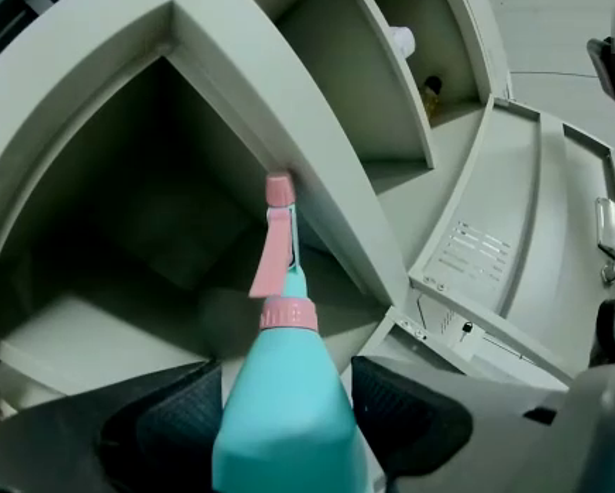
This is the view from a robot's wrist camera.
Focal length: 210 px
The z-distance from the camera to the point at (384, 308) is 21.4 centimeters.
Looking through the camera, the teal spray bottle at (288, 455) is about 5.3 centimeters away.
The point at (330, 102) is more remote from the camera than the point at (380, 413) by 25.6 centimeters.
